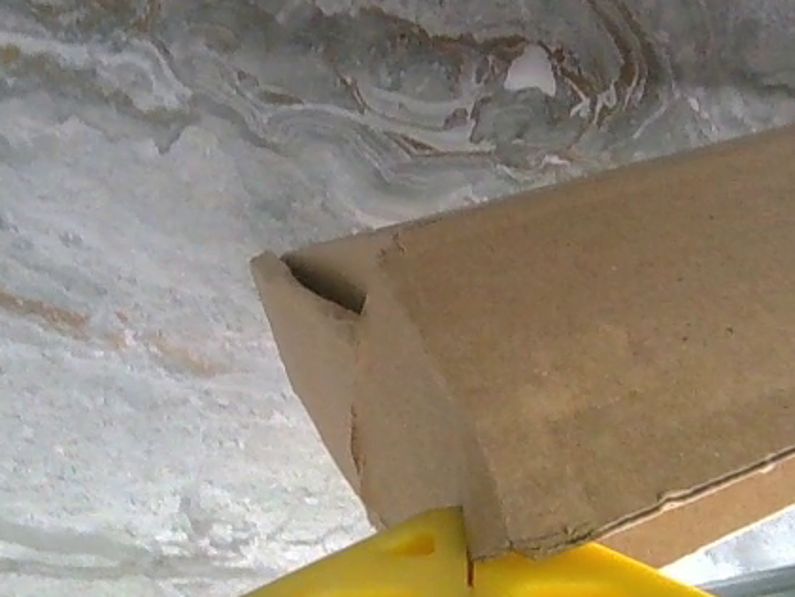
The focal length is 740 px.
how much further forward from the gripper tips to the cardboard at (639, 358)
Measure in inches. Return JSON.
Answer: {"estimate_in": 0.7}
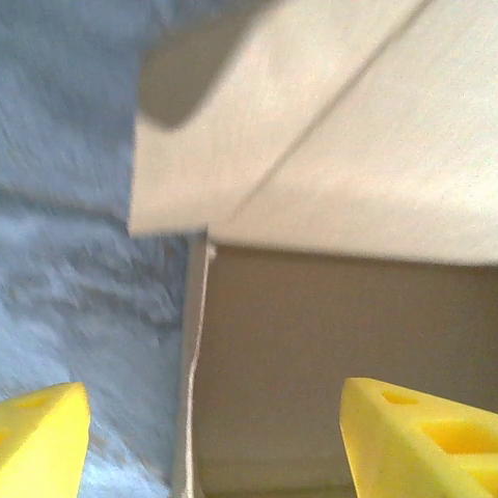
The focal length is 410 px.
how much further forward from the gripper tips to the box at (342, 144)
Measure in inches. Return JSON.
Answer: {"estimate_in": 2.0}
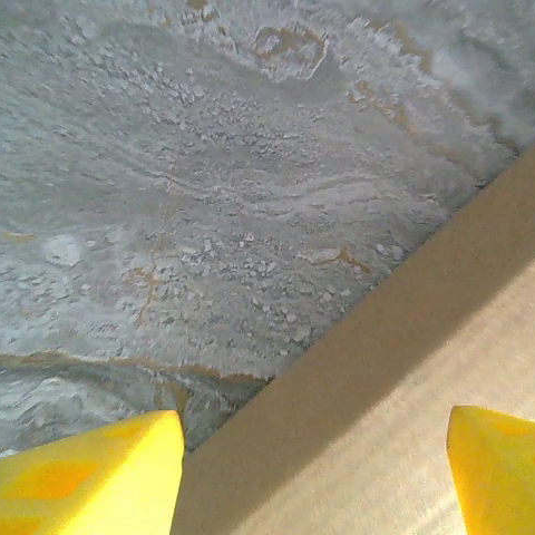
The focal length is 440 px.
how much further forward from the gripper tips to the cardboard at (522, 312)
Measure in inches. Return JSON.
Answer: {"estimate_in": 1.0}
